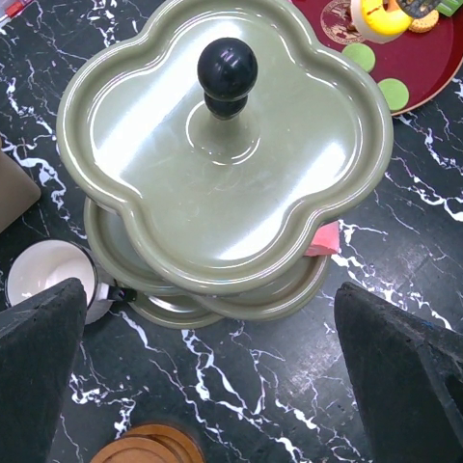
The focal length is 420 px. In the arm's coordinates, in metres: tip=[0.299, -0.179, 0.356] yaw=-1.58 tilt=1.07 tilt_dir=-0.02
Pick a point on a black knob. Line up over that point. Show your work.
Black knob: pixel (227, 63)
Spot straight below the gripper: (206, 296)
Error right in the image: about 0.008 m
Error up in the image: about 0.103 m
Image right, in the arm's axes = (cos(yaw), sin(yaw)) = (cos(-1.58), sin(-1.58)) = (-0.009, -1.000)
Image up, in the arm's axes = (-sin(yaw), cos(yaw)) = (1.000, -0.009)
Move = error right * image right + error up * image up = 0.008 * (-0.009, -1.000) + 0.103 * (1.000, -0.009) = (0.103, -0.009) m
Target = tip + move = (0.299, -0.179) + (0.103, -0.009) = (0.402, -0.188) m
Length of the move = sqrt(0.103^2 + (-0.009)^2) = 0.103 m
Lined up before moving (within 0.02 m)? 0.103 >= 0.02, so no
